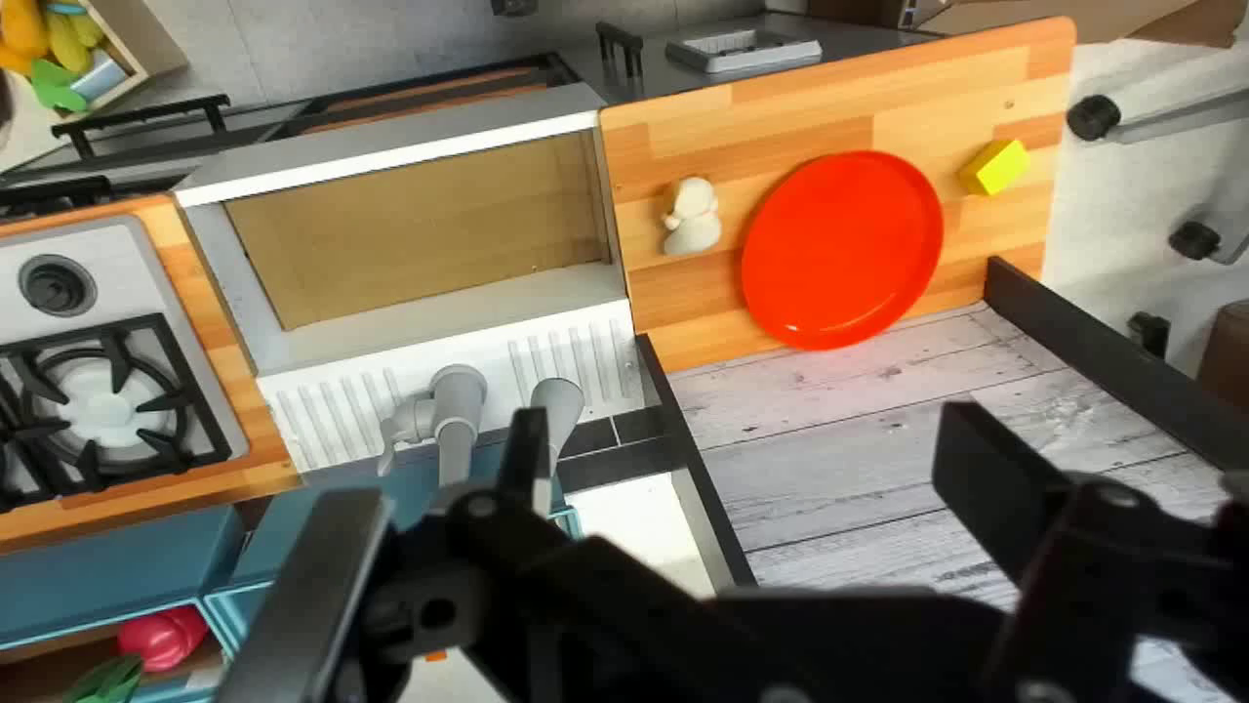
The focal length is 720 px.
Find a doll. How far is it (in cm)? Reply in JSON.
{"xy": [692, 218], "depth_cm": 59.6}
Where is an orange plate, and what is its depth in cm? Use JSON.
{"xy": [843, 249], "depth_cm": 64.4}
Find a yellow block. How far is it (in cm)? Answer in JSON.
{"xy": [994, 167], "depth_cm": 60.8}
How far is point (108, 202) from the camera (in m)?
0.540
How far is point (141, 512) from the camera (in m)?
0.642
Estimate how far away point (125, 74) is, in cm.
87.7
